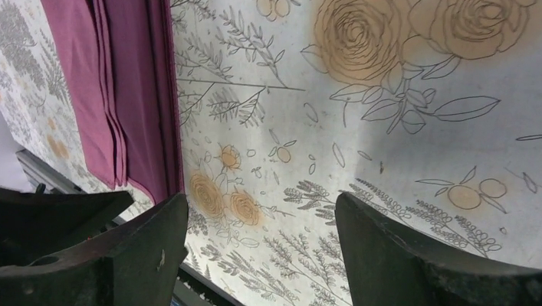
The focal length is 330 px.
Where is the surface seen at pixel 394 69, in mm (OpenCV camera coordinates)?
(48, -32, 130)

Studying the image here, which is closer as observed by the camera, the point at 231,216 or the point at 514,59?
the point at 514,59

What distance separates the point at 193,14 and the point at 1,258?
0.556 feet

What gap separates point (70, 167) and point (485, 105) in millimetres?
508

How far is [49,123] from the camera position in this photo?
0.452 meters

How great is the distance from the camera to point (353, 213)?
120 mm

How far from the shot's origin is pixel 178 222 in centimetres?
13.1

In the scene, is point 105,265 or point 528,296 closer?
point 528,296

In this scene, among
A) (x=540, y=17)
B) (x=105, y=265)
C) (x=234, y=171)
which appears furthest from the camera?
(x=234, y=171)

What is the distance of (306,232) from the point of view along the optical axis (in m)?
0.201

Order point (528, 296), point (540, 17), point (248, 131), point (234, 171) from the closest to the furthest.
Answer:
1. point (528, 296)
2. point (540, 17)
3. point (248, 131)
4. point (234, 171)

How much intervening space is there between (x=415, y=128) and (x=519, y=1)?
0.169 ft

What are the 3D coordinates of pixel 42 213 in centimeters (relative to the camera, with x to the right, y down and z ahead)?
(-14.6, 3.9, 20.6)

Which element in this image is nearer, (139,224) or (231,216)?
(139,224)

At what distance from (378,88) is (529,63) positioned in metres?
0.049

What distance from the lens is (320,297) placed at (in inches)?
8.59

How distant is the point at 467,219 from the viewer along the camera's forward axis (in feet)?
0.442

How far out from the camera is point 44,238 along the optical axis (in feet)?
0.709

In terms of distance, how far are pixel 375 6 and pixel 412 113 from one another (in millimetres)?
43

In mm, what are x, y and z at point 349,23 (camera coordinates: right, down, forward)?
(31, -52, 133)

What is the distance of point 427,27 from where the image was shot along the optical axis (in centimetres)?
11.7

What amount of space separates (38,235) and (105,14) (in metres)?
0.159

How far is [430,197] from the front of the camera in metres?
0.141
